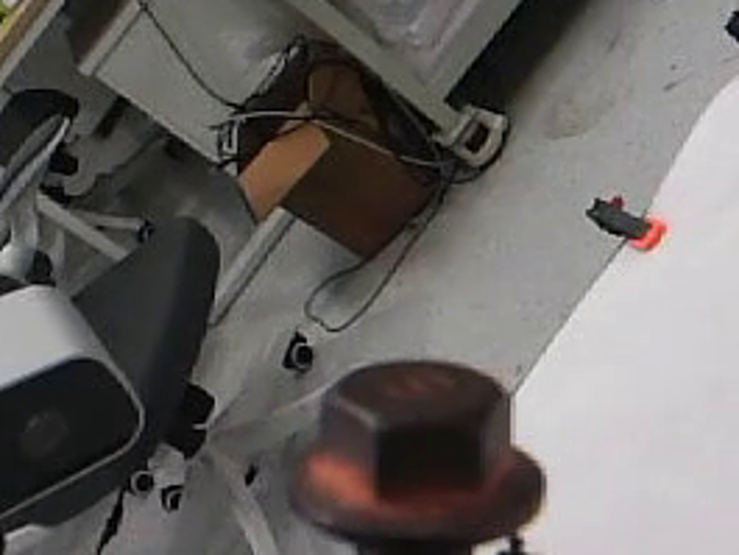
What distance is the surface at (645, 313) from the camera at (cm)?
The surface at (645, 313) sits about 67.7 cm away.
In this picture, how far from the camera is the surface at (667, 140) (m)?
I'd estimate 2.239 m.
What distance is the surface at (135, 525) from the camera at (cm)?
274.6 cm from the camera.
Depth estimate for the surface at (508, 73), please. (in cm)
Maybe 284.5 cm.
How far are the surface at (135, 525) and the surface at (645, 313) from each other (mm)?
Roughly 2207 mm in a straight line.
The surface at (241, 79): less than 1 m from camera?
no
